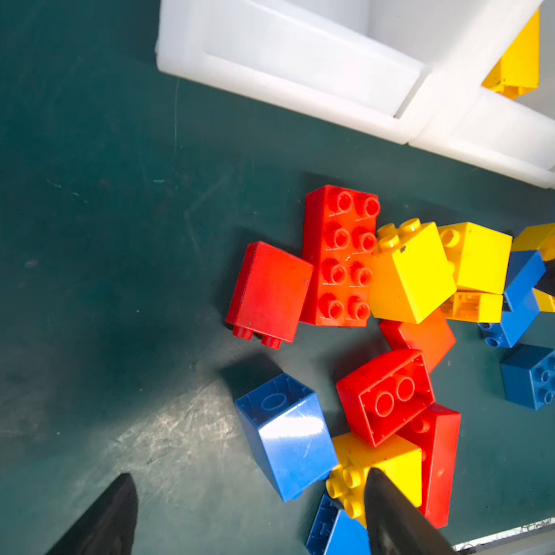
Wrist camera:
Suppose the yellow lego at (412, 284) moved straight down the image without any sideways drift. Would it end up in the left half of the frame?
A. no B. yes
A.
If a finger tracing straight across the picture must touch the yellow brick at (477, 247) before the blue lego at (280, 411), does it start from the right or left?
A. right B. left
A.
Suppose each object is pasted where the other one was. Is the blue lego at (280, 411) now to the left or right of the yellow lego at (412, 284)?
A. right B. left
A.
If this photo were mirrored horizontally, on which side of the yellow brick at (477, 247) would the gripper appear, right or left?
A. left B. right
B.
